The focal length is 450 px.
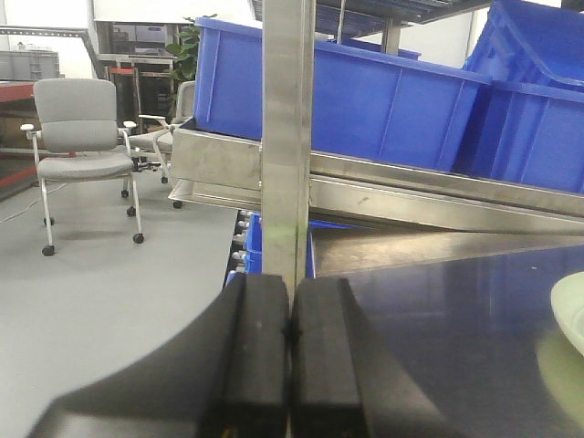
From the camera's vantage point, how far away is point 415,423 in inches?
2.58

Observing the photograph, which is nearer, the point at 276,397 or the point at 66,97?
the point at 276,397

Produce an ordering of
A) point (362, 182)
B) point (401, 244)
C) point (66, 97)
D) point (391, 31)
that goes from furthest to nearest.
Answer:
point (66, 97) > point (391, 31) > point (362, 182) > point (401, 244)

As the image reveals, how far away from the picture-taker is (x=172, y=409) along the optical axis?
6.1 centimetres

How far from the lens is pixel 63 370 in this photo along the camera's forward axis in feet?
4.913

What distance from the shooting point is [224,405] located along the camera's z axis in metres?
0.071

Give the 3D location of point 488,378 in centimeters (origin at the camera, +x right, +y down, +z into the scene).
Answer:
(15.2, 13.1, 33.6)

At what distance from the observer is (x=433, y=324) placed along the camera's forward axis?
40.4cm

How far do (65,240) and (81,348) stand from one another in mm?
1085

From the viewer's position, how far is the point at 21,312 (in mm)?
1804

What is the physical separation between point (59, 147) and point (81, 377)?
1.564 meters

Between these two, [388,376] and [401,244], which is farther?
[401,244]

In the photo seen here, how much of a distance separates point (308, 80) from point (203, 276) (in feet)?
5.629

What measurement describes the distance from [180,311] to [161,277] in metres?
0.320

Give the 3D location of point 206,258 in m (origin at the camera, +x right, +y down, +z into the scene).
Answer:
(-0.388, 0.304, 2.329)

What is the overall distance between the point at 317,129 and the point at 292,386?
0.699m

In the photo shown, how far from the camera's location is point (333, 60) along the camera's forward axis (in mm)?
719

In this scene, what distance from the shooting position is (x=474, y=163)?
0.801 metres

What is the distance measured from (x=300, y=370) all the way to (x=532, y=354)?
36.0 cm

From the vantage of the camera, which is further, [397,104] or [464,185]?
[397,104]

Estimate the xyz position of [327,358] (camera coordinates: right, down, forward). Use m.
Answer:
(0.008, 0.029, 0.082)

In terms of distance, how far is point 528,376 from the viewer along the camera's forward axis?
339mm

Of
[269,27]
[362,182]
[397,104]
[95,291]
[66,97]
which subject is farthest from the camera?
[66,97]
